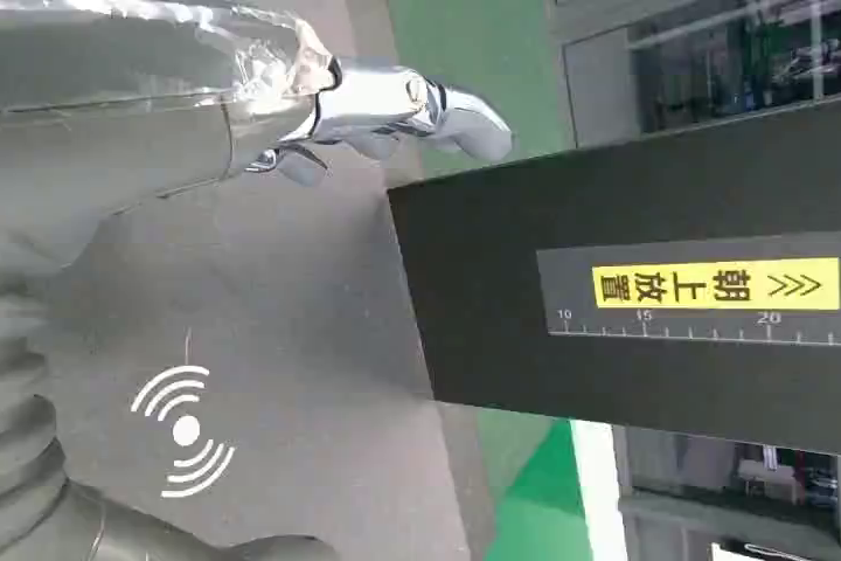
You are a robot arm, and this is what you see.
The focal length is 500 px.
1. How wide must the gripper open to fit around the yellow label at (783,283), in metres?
Something like 0.020 metres.
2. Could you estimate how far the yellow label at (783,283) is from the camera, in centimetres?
Roughly 20.2 centimetres from the viewpoint.
